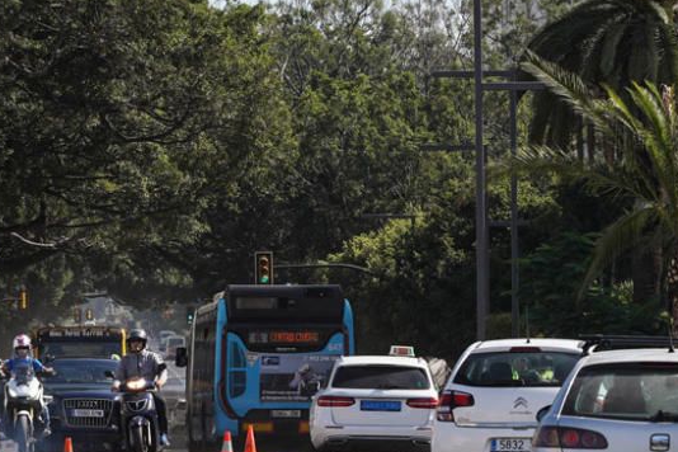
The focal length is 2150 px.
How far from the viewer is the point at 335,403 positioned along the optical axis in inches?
1189

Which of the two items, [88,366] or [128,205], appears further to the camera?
[128,205]

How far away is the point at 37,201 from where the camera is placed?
177 feet

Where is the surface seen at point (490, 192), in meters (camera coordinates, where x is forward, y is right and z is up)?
(75.83, 5.32, 1.18)

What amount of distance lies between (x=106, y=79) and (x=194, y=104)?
3276 millimetres

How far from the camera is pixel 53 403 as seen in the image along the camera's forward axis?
133 ft

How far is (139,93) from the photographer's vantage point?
48.7 meters

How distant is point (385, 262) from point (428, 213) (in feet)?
13.5

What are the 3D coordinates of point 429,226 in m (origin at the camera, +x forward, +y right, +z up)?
(75.51, 3.17, -0.02)

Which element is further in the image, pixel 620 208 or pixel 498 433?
pixel 620 208

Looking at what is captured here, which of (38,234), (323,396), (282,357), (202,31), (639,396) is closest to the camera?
(639,396)

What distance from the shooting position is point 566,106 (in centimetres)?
4667

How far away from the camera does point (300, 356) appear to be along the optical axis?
134ft

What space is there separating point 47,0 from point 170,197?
9508 mm

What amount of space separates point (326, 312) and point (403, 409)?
36.8 feet

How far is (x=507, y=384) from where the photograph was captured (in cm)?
2095

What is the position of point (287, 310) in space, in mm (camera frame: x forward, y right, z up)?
(41210, -983, -1614)

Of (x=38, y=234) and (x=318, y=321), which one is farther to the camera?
(x=38, y=234)

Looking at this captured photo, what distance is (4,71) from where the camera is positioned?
47352mm

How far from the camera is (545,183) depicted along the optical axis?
76.3 meters

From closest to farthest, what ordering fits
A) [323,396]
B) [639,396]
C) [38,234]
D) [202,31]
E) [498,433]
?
1. [639,396]
2. [498,433]
3. [323,396]
4. [202,31]
5. [38,234]

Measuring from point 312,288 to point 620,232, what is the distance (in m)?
6.69

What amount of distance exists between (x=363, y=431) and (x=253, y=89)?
73.5 feet
